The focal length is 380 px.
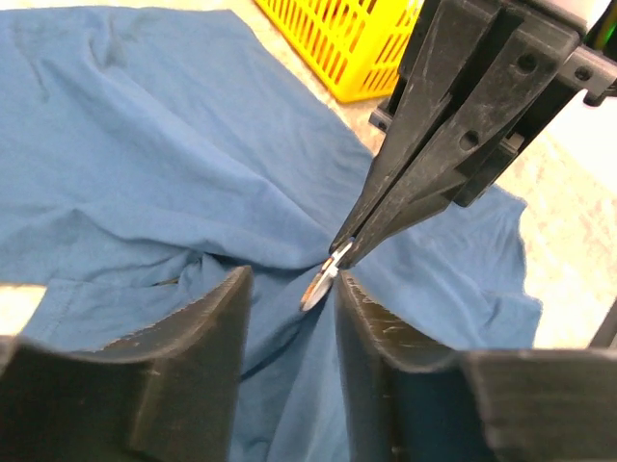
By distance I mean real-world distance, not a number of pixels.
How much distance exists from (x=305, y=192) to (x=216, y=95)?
154 mm

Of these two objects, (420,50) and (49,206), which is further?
(49,206)

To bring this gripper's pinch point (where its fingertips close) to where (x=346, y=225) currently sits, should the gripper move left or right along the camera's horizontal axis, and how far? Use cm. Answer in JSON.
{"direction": "right", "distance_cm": 2.5}

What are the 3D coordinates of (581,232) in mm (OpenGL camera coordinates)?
(387, 1, -526)

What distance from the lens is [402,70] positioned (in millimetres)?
184

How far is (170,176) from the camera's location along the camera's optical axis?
0.341 m

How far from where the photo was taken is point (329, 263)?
0.579 feet

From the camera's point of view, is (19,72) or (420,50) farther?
(19,72)

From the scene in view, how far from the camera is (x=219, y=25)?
1.604 feet

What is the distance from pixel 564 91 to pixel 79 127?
1.188 feet

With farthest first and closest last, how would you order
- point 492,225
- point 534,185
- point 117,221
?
point 534,185 → point 492,225 → point 117,221

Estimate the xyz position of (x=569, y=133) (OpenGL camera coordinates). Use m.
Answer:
(0.470, 0.180, -0.670)

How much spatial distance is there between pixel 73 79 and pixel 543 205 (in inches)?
23.46

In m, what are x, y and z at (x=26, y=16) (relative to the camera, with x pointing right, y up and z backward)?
(-0.287, 0.222, -0.383)

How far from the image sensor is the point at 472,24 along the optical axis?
142 mm

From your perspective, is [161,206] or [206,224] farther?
[161,206]

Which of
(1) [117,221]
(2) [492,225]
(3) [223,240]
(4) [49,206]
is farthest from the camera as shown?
(2) [492,225]

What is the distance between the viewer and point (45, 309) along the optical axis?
253 millimetres

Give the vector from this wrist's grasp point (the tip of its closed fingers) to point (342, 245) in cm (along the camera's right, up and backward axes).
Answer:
(2.3, 1.2, -3.0)

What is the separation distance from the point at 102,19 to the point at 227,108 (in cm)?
16.9

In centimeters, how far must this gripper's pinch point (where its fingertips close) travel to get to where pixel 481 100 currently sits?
10.4

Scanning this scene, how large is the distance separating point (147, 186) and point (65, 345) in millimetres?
142

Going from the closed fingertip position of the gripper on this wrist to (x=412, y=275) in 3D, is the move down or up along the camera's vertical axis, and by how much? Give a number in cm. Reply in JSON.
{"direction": "down", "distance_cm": 2.4}

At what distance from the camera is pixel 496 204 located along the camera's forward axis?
1.585ft

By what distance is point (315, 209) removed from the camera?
15.07 inches

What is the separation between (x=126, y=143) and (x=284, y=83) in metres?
0.220

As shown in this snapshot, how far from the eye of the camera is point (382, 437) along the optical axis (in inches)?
2.58
